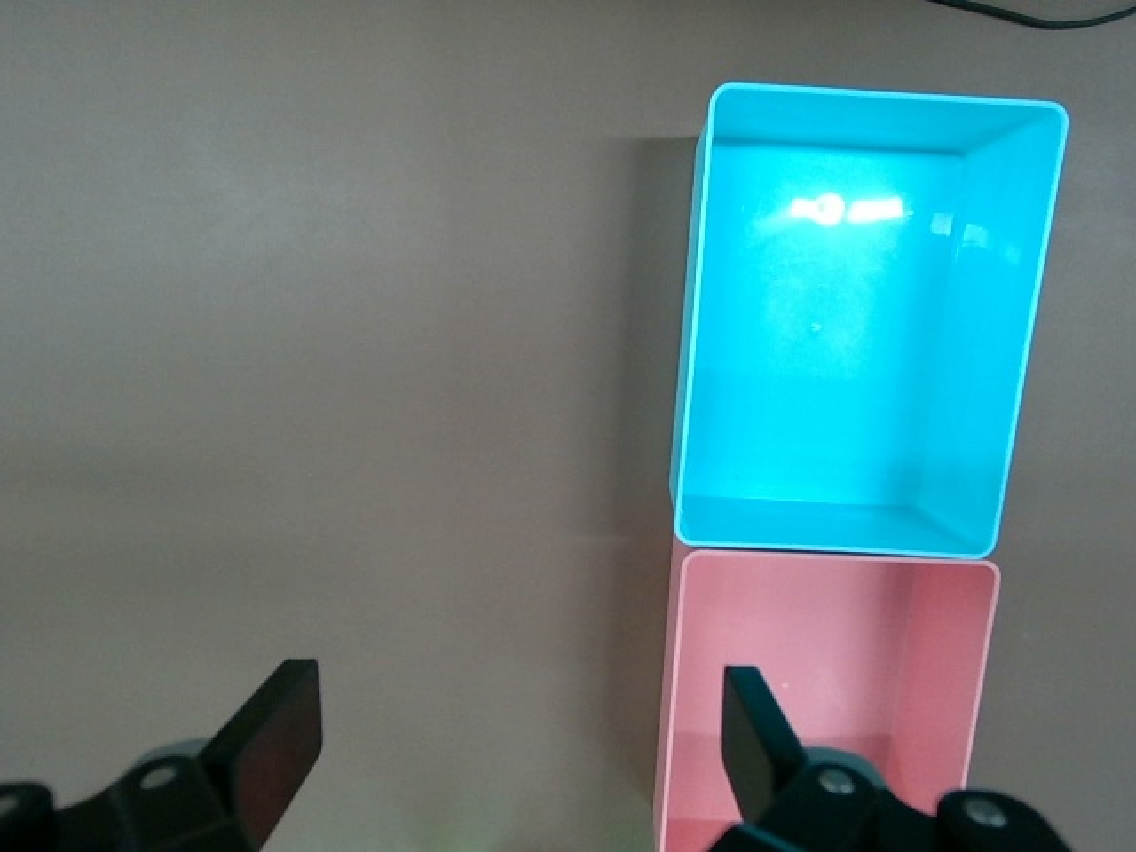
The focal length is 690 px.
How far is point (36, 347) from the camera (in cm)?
57.9
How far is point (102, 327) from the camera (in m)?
0.58
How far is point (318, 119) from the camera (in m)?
0.55
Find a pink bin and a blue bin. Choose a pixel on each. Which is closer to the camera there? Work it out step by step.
Pink bin: pixel (870, 646), depth: about 62.2 cm
Blue bin: pixel (870, 226), depth: about 56.3 cm
Compare the depths: 56.3 < 62.2
Closer: blue bin
